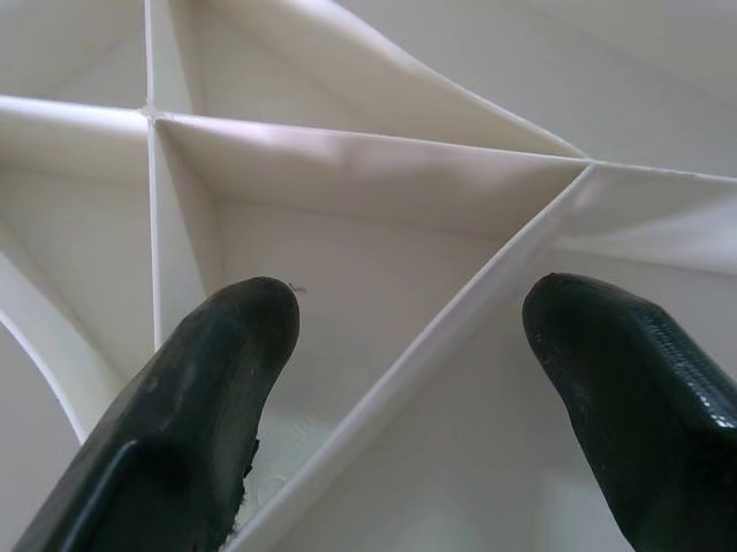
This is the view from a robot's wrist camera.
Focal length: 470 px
Operator: What's the z-distance of the spot at (66, 294) from the camera (meters)?
Robot: 0.119 metres
Operator: For the spot at (715, 391) and the spot at (258, 135), whose distance to the camera is larger?
Robot: the spot at (258, 135)
Operator: The spot at (652, 523) vs the spot at (579, 45), which is nearer the lens?
Robot: the spot at (652, 523)
Operator: Say the depth of the spot at (61, 493). Give it in meters.
Robot: 0.056 metres
